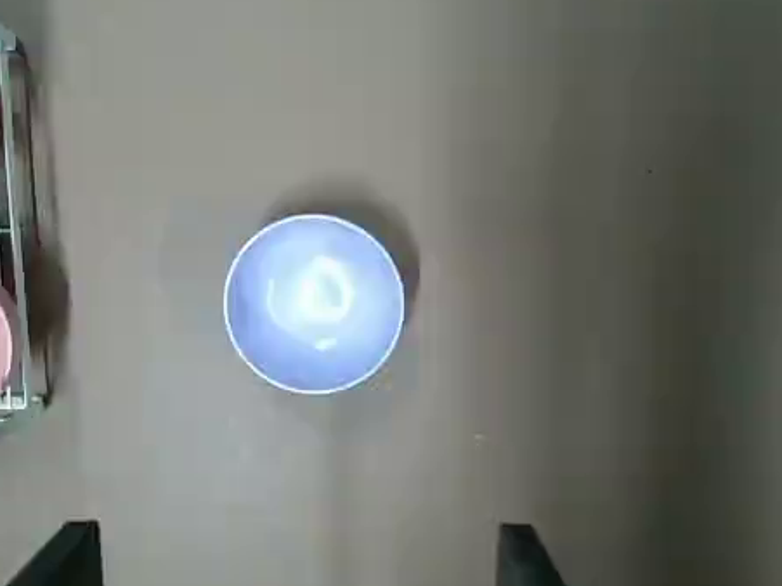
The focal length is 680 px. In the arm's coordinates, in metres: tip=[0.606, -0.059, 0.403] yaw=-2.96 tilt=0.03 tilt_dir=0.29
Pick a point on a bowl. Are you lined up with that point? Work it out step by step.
Bowl: at (314, 299)
Going straight down, the gripper lands at: (353, 315)
Gap right in the picture ≈ -0.031 m
Gap up in the picture ≈ 0.014 m
Picture right, in the arm's axes = (cos(yaw), sin(yaw)) = (cos(-2.96), sin(-2.96)) = (-0.984, -0.181)
Picture up, in the arm's axes = (-sin(yaw), cos(yaw)) = (0.181, -0.984)
Move = gap right * picture right + gap up * picture up = -0.031 * (-0.984, -0.181) + 0.014 * (0.181, -0.984) = (0.033, -0.008) m
New position = tip + move = (0.606, -0.059) + (0.033, -0.008) = (0.639, -0.067) m
Distance to move = sqrt(0.033^2 + (-0.008)^2) = 0.034 m
Lined up (within 0.02 m)? 0.034 >= 0.02, so no
